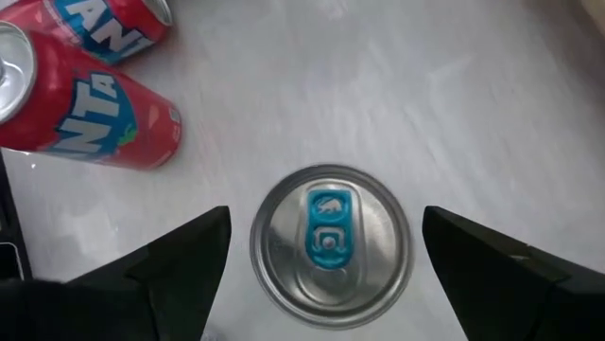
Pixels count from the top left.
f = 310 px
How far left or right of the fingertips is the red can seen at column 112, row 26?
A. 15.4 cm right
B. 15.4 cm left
B.
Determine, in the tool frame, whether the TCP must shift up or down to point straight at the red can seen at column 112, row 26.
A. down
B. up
B.
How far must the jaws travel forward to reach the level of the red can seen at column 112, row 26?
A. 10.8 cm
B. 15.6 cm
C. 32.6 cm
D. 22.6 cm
B.
